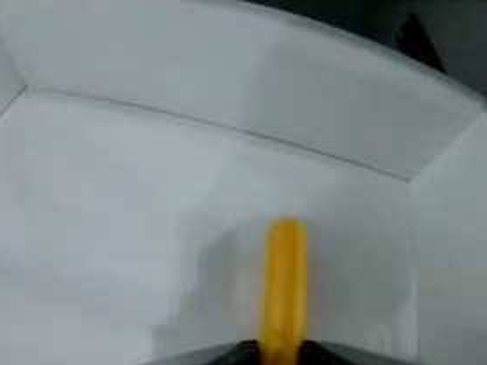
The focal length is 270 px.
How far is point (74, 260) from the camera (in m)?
0.11
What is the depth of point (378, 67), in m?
0.12
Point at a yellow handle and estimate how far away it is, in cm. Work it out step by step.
Location: (284, 268)
Endpoints: (260, 334), (304, 337)
Apparent size = sqrt((304 - 260)**2 + (337 - 334)**2) = 44 px
Physical size ~ 1.8 cm
Distance = focal length * physical size / apparent size = 270 * 1.8 / 44 = 11.0 cm
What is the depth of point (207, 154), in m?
0.15
